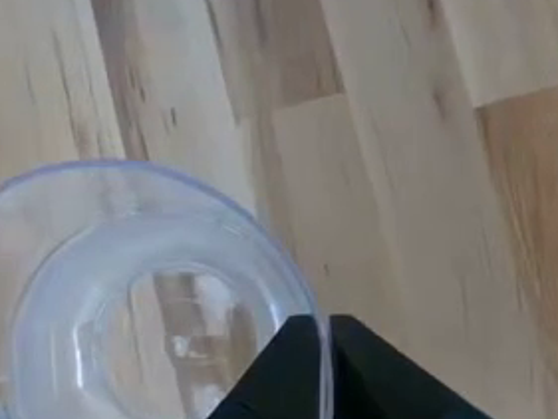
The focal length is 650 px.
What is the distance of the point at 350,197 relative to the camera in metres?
0.247

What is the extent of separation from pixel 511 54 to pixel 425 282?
0.094 metres

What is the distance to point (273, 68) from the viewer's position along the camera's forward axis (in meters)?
0.254

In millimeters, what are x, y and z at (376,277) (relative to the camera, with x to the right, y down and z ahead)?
(37, 26, 244)

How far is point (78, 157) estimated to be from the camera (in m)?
0.254

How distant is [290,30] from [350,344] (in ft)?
0.613

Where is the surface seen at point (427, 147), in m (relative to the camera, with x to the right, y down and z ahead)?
(0.057, -0.023, 0.249)

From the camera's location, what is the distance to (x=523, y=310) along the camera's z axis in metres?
0.240

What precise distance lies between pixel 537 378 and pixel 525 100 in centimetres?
10.5

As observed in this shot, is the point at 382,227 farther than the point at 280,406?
Yes

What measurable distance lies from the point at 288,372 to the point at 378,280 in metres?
0.166

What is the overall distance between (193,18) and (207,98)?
0.109ft

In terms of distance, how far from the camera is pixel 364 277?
0.244 metres

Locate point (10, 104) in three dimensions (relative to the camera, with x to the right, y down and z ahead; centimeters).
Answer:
(-10.8, -4.2, 25.8)

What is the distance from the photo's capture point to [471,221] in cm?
24.5

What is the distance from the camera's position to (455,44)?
25.3 centimetres

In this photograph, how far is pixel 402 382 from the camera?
7.9 centimetres

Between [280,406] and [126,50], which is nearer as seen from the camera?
[280,406]

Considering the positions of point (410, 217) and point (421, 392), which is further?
point (410, 217)

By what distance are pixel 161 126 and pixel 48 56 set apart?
56mm

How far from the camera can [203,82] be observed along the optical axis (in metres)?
0.255
